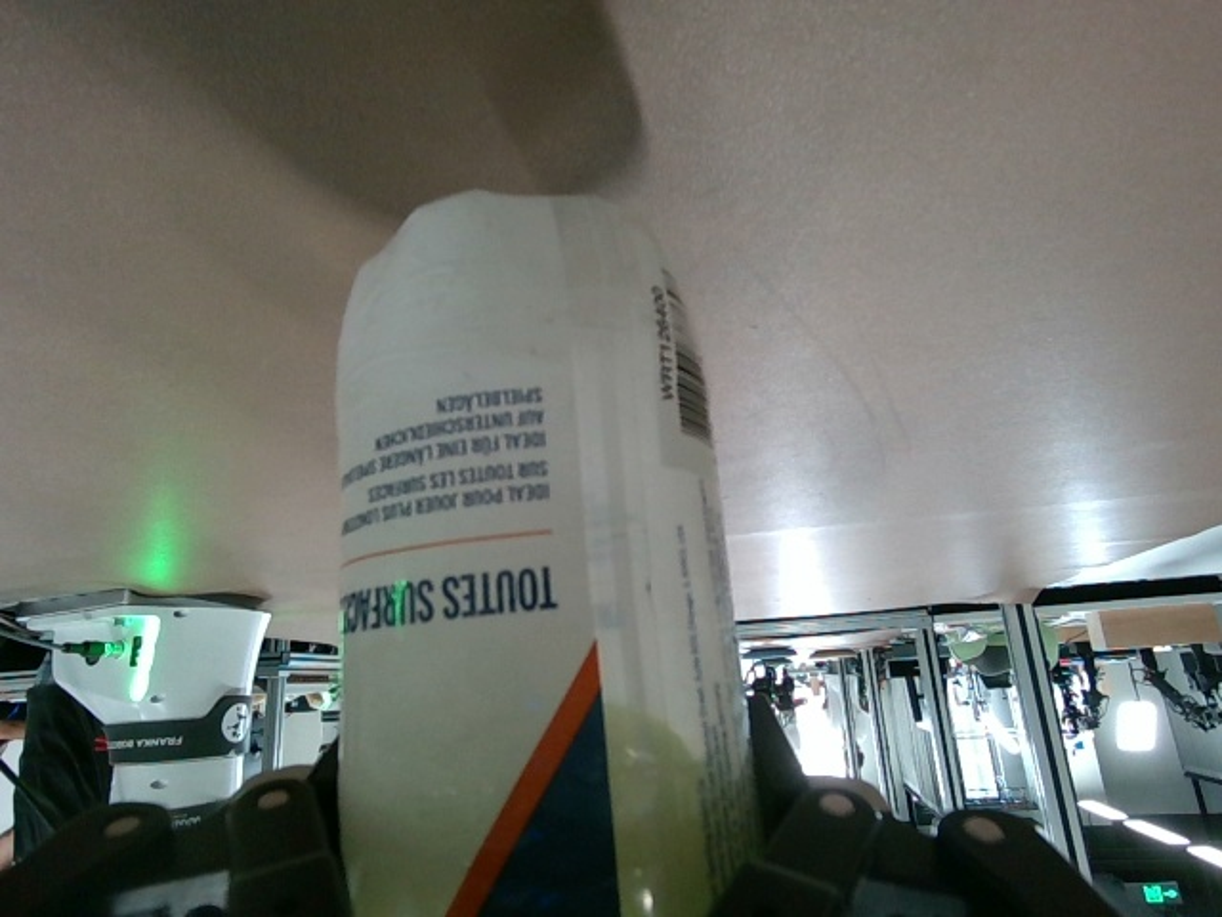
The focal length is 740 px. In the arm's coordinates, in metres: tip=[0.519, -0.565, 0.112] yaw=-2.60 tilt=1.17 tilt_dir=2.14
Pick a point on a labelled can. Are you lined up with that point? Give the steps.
Labelled can: at (526, 612)
Going straight down, the gripper lands at: (544, 263)
Offset right in the picture ≈ 0.000 m
Offset up in the picture ≈ 0.066 m, ignoring height (the point only appears below the landing spot because of the viewpoint)
Picture right, in the arm's axes = (cos(yaw), sin(yaw)) = (cos(-2.60), sin(-2.60)) = (-0.857, -0.516)
Picture up, in the arm's axes = (-sin(yaw), cos(yaw)) = (0.516, -0.857)
Move = offset right × picture right + offset up × picture up = 0.000 × (-0.857, -0.516) + 0.066 × (0.516, -0.857) = (0.034, -0.057) m
Target = tip + move = (0.519, -0.565) + (0.034, -0.057) = (0.553, -0.622) m
Distance to move = √(0.034² + (-0.057)²) = 0.066 m
Lined up (within 0.02 m)? 0.066 ≥ 0.02, so no
